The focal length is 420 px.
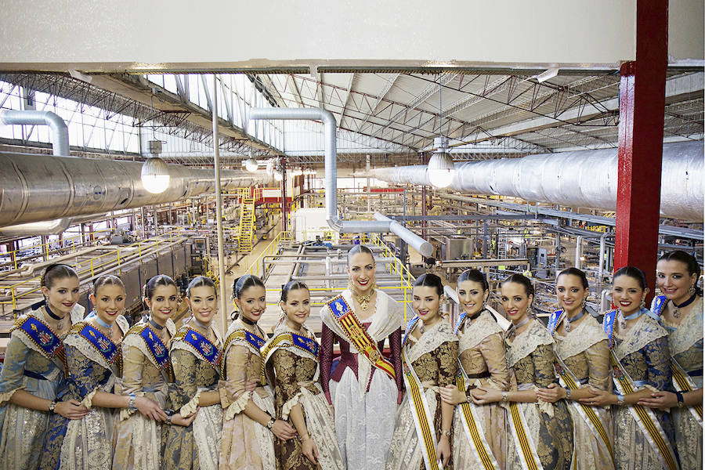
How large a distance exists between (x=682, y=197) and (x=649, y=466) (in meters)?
2.27

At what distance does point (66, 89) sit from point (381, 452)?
10.5 meters

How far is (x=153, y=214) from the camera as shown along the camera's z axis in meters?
20.7

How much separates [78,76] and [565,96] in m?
11.2

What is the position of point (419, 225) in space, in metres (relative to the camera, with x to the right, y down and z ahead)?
(3.29, -0.48, 20.78)

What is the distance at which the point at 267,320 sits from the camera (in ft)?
23.2

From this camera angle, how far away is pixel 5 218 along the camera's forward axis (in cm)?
339

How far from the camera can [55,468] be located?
238 centimetres

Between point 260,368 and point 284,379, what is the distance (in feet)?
0.51

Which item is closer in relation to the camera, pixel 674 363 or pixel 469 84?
pixel 674 363

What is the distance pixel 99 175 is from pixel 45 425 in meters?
3.05

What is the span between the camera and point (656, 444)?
2.42 m

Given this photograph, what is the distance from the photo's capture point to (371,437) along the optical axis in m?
2.38

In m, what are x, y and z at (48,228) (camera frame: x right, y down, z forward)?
(-5.57, -0.12, 7.77)

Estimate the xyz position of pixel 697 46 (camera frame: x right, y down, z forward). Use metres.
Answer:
(2.37, -1.29, 2.91)

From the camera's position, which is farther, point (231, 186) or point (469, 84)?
point (231, 186)

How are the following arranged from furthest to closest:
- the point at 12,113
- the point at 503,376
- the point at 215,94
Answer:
the point at 12,113 > the point at 215,94 > the point at 503,376

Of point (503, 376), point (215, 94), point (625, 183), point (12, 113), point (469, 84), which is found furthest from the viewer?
point (469, 84)

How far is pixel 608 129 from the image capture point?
15.4 meters

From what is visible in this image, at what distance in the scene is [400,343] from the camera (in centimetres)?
254

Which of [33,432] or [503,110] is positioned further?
[503,110]

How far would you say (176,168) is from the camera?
7.87 metres

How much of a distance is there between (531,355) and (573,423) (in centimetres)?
49
